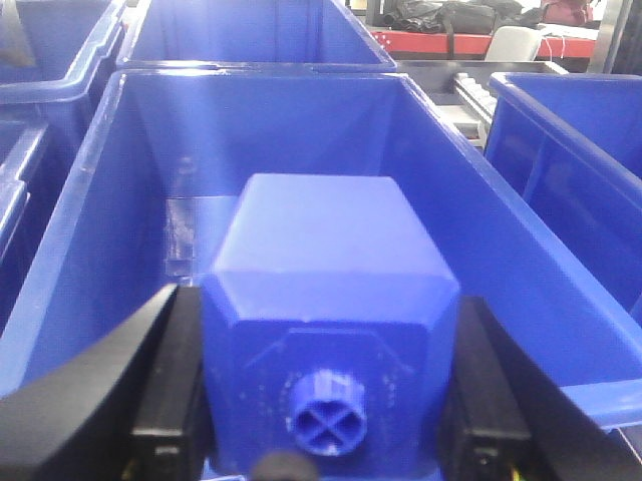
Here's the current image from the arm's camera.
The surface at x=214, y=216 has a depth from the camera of 61.9 cm.
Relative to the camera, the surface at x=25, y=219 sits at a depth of 39.2 cm.
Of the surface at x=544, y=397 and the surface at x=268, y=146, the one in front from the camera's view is the surface at x=544, y=397.
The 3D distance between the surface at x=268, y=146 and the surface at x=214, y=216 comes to 11.1 cm.
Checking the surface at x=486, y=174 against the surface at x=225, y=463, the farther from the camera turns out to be the surface at x=486, y=174.
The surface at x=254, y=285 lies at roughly 7.7 cm from the camera.
